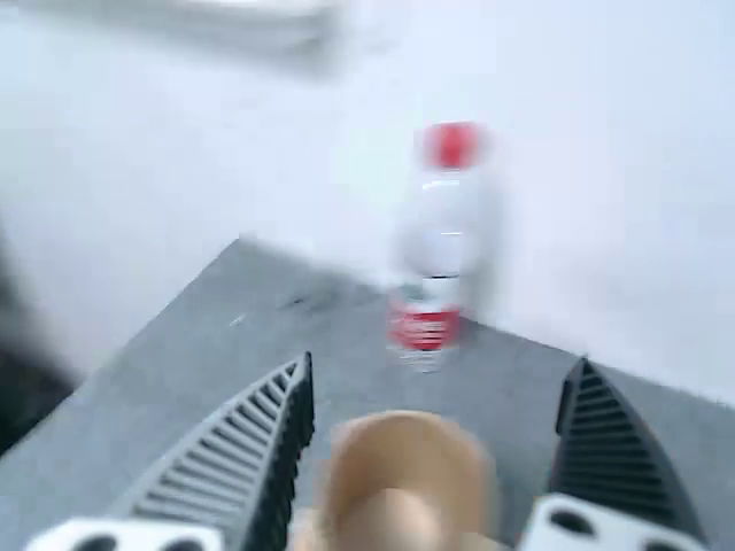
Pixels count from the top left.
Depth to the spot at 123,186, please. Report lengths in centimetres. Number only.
57.7
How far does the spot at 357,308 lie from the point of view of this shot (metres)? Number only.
0.452
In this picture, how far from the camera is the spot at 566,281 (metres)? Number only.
0.407
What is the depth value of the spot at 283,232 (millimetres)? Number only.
515
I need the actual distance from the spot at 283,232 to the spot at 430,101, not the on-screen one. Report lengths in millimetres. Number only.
212
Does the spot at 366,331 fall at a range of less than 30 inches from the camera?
yep
